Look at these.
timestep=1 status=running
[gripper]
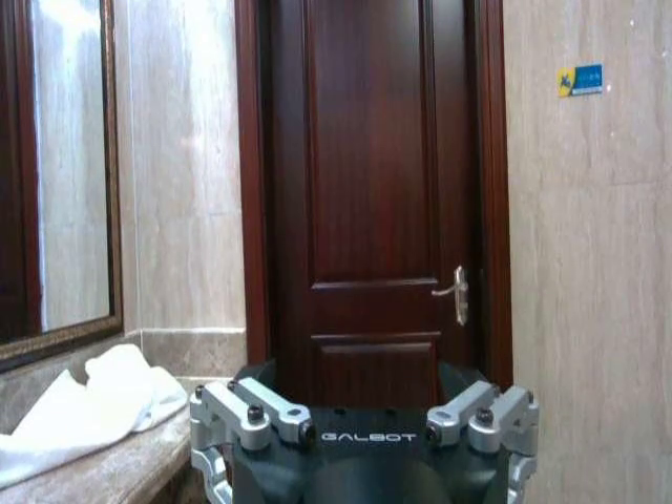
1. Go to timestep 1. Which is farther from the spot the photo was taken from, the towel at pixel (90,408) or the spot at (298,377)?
The spot at (298,377).
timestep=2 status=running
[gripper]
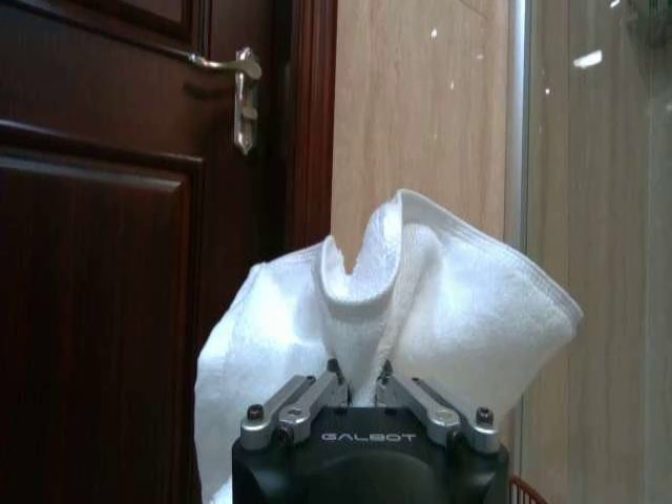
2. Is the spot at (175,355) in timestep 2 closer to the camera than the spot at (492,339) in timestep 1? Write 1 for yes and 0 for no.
1
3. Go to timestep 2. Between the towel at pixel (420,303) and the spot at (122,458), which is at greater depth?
The spot at (122,458).
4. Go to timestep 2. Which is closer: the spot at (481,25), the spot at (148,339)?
The spot at (148,339).
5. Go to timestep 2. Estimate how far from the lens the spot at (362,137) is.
63.3 cm.
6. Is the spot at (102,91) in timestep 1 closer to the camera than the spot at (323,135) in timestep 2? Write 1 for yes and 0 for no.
0
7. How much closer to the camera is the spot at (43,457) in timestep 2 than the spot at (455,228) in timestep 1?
64.1 cm.
